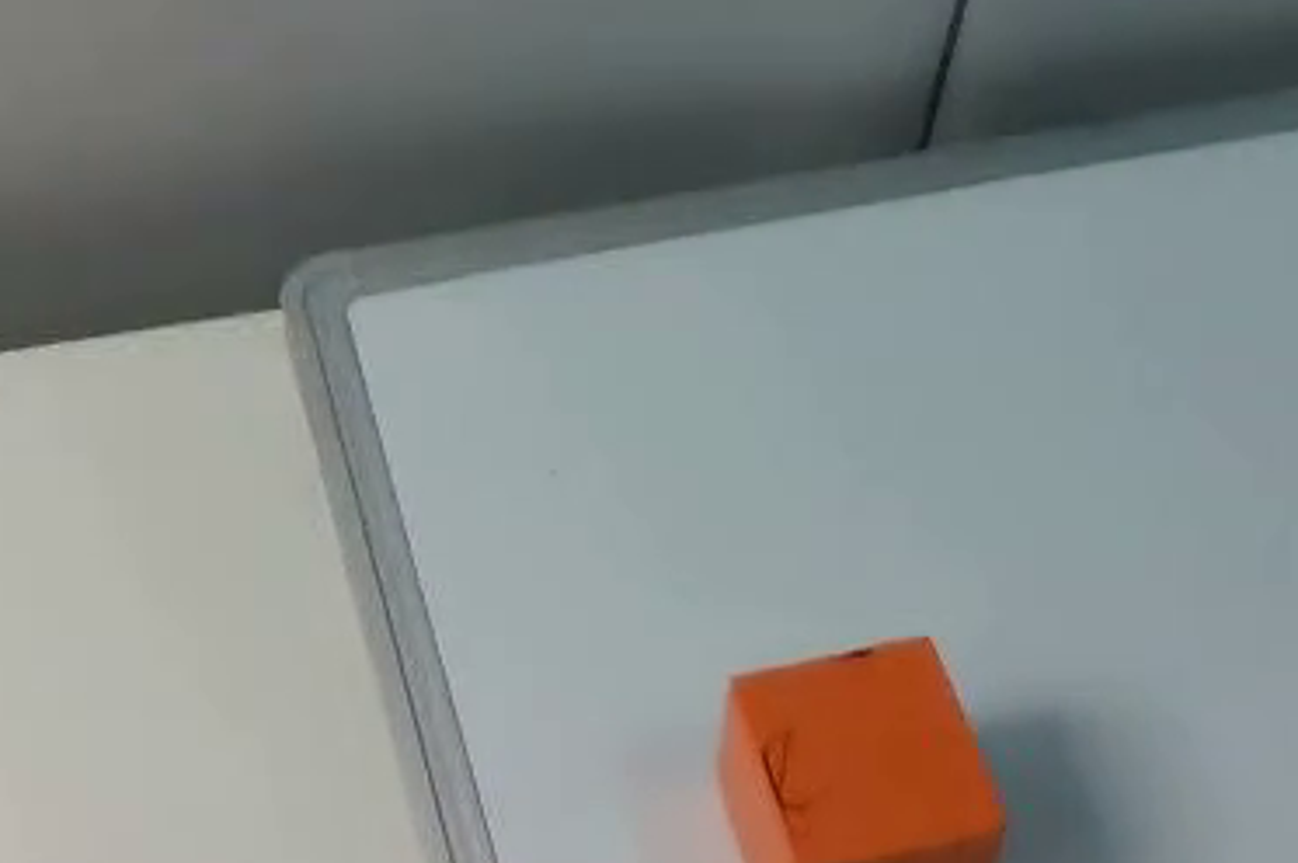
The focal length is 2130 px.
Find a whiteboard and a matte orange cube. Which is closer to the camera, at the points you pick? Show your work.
Whiteboard: at (1223, 419), depth ≈ 60.6 cm
Matte orange cube: at (861, 791), depth ≈ 47.3 cm
Compare the depths: 47.3 < 60.6
Closer: matte orange cube
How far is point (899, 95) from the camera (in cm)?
67.9
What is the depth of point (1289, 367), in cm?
61.9
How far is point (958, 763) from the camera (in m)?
0.477
